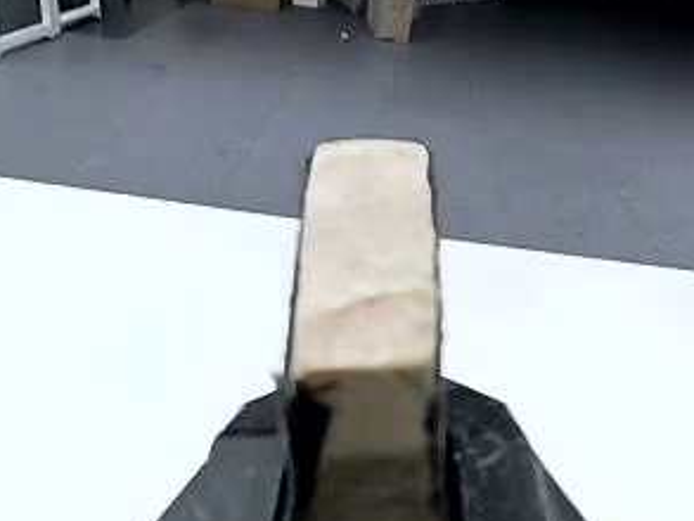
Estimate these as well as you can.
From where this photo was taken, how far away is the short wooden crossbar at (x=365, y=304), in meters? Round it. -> Approximately 0.06 meters
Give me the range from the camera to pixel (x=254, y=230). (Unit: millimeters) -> Approximately 432 millimeters
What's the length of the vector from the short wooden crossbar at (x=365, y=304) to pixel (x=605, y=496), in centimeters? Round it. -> Approximately 24 centimeters
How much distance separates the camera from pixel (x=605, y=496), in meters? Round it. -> Approximately 0.26 meters
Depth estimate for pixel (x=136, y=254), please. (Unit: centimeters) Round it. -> Approximately 39 centimeters
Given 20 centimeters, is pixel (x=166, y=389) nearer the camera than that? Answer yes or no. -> No
